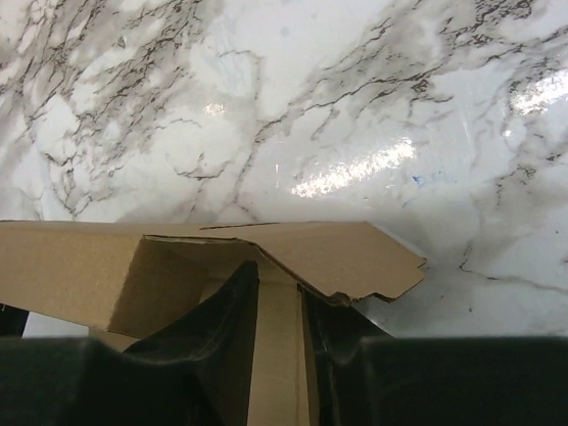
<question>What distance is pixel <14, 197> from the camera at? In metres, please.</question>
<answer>0.278 metres</answer>
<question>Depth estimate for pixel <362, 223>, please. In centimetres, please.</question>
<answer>15.3 centimetres</answer>
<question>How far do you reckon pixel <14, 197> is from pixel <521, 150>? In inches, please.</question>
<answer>11.9 inches</answer>
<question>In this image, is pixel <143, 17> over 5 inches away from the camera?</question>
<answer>yes</answer>
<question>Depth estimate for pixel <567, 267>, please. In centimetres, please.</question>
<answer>12.5 centimetres</answer>
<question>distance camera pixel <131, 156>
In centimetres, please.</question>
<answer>21.8 centimetres</answer>
